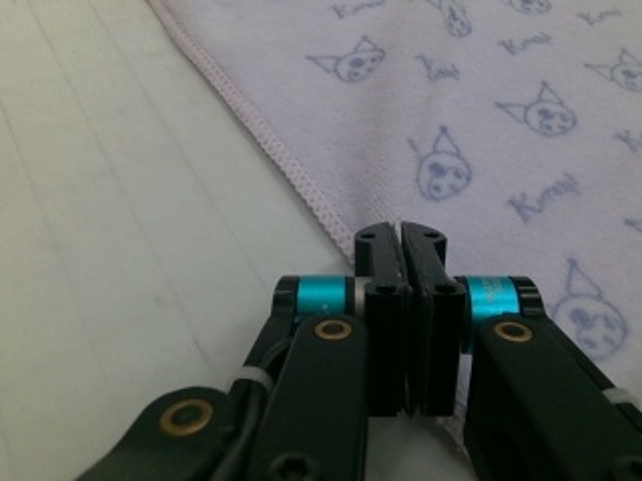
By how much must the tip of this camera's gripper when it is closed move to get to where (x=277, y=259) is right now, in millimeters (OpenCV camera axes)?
(-29, -2, 5)

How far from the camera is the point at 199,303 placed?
11.0cm

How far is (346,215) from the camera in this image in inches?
4.42

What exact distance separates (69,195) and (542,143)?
153 millimetres

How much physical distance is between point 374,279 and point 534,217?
2.73 inches

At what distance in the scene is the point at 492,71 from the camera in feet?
0.56

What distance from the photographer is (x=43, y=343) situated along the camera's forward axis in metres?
0.10

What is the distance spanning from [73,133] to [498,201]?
0.427 feet

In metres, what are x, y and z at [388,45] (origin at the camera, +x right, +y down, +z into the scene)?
(0.027, -0.079, 0.173)

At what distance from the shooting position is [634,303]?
104mm

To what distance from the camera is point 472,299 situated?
7.9 centimetres

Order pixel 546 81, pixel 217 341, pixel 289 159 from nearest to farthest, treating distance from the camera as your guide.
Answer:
1. pixel 217 341
2. pixel 289 159
3. pixel 546 81

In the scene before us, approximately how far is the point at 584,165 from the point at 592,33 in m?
0.10

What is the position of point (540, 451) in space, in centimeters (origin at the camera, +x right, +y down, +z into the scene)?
(2.6, 2.5, 5.0)

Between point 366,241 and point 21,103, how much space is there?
12.3 centimetres

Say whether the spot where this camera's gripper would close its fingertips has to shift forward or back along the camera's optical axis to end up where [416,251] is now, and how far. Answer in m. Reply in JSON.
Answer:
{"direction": "back", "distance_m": 0.024}

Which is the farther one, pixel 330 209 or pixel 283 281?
pixel 330 209

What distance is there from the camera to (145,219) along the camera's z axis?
0.12 m

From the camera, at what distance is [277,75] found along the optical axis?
16.0 centimetres

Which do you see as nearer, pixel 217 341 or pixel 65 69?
pixel 217 341

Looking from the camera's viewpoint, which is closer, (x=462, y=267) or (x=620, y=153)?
(x=462, y=267)

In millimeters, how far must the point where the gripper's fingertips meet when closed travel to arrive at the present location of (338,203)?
22

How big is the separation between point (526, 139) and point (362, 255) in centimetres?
9.6

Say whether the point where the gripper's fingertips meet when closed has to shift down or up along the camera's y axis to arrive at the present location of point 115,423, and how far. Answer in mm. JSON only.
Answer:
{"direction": "down", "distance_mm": 31}

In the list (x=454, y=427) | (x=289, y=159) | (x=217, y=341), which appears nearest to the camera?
(x=454, y=427)

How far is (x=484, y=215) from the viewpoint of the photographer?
12.1cm

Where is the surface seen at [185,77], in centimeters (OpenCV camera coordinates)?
(-4.7, -5.7, 15.6)
